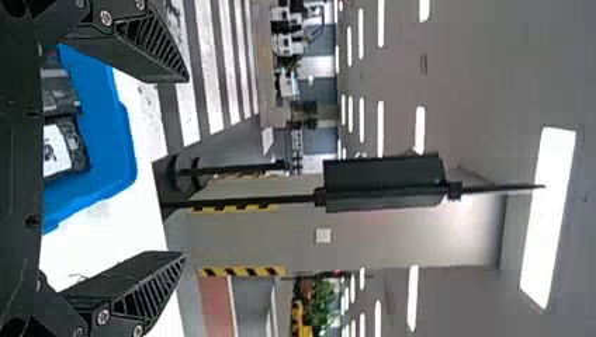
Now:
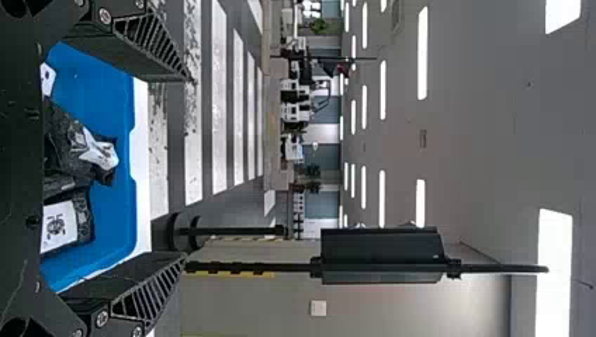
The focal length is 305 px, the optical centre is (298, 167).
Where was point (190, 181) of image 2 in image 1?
[186, 122]
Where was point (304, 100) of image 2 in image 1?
[296, 30]
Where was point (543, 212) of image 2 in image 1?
[545, 131]
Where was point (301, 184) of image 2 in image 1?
[298, 121]
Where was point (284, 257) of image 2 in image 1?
[287, 191]
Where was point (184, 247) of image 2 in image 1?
[188, 187]
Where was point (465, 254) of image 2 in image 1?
[464, 177]
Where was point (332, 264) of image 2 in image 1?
[336, 193]
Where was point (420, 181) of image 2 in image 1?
[420, 109]
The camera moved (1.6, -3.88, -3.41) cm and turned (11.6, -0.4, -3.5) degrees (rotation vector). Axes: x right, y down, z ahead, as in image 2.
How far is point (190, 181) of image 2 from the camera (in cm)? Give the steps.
Match in image 1: (186, 122)
Lens distortion: small
Without the rotation = (186, 122) rotated by (-11.6, 0.4, 3.5) degrees = (191, 177)
Parallax in y = 177 - 181 = -4 px, too small to triangulate
Estimated depth: about 279.0 cm
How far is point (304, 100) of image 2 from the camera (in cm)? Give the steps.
Match in image 1: (296, 30)
Lens distortion: small
Without the rotation = (296, 30) rotated by (-11.6, 0.4, 3.5) degrees = (304, 99)
Parallax in y = 99 - 100 = -1 px, too small to triangulate
Estimated depth: about 1049.6 cm
